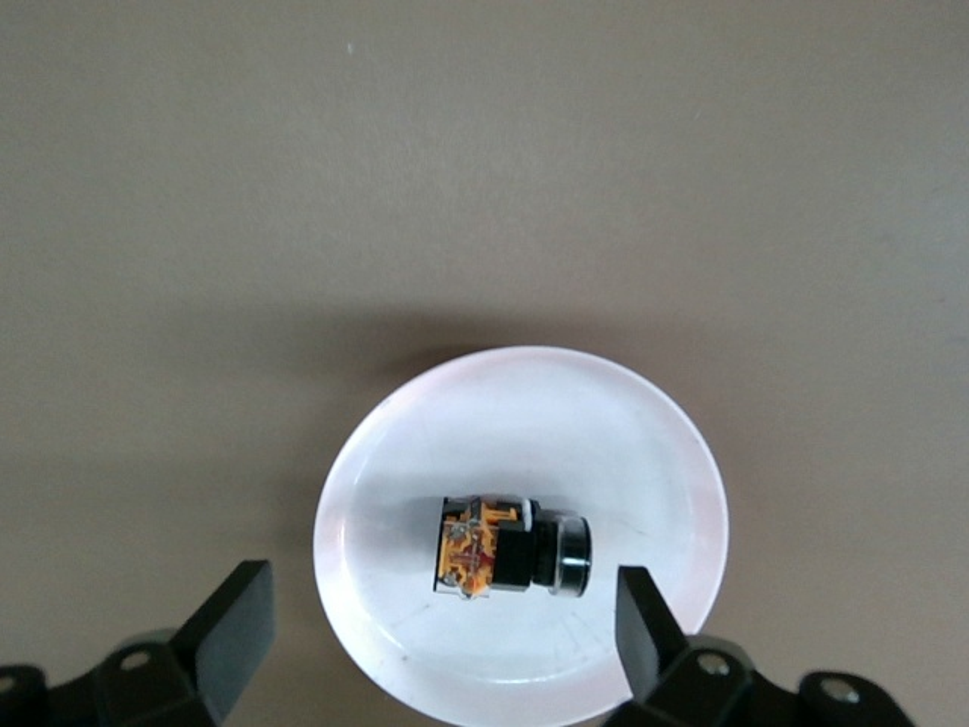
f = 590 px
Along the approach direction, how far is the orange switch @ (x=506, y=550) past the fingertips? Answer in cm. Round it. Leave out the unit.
8
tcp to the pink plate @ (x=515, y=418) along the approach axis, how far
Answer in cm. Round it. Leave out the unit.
10
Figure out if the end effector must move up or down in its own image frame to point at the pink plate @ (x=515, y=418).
up
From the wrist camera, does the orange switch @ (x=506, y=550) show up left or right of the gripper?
right
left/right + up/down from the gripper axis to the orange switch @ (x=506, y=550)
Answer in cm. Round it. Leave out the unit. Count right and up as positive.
(2, -3)
